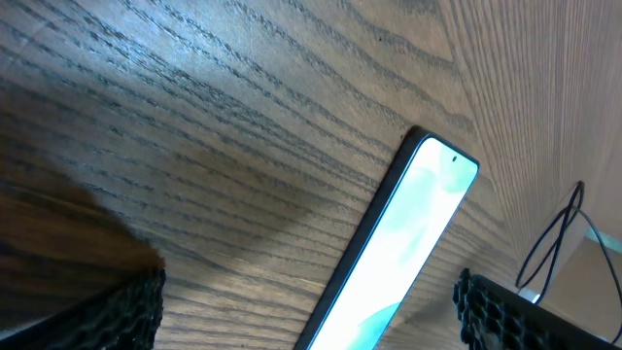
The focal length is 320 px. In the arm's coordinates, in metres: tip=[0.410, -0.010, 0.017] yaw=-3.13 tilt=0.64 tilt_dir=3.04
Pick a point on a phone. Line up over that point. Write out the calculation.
Phone: pixel (431, 175)
Spot straight below the gripper: (262, 235)
Error right in the image ≈ 0.087 m
Error up in the image ≈ 0.001 m
Image right, in the arm's axes = (cos(yaw), sin(yaw)) = (cos(-3.13), sin(-3.13)) = (-1.000, -0.012)
Image up, in the arm's axes = (-sin(yaw), cos(yaw)) = (0.012, -1.000)
Move = error right × image right + error up × image up = 0.087 × (-1.000, -0.012) + 0.001 × (0.012, -1.000) = (-0.087, -0.002) m
New position = tip + move = (0.410, -0.010) + (-0.087, -0.002) = (0.323, -0.012) m
Distance to move = √((-0.087)² + (-0.002)²) = 0.087 m
Lined up before moving (within 0.02 m)? 0.087 ≥ 0.02, so no
